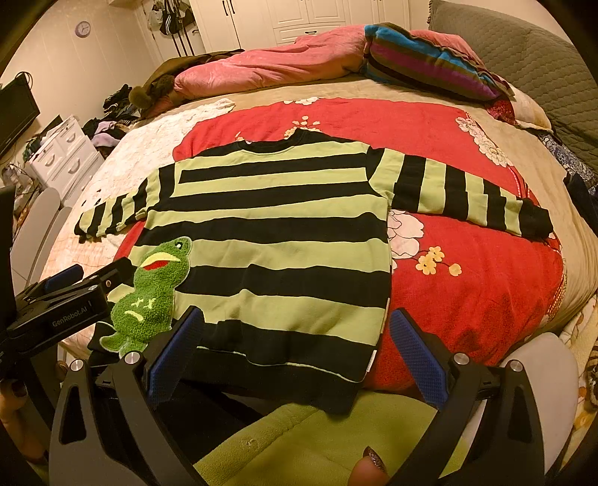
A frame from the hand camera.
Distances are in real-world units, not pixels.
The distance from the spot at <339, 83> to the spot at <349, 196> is 26.8 inches.
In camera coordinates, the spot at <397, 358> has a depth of 8.4 inches.
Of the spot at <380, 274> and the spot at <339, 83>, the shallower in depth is the spot at <380, 274>.
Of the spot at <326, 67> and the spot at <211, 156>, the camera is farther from the spot at <326, 67>.
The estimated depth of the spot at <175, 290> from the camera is 11.7 inches.
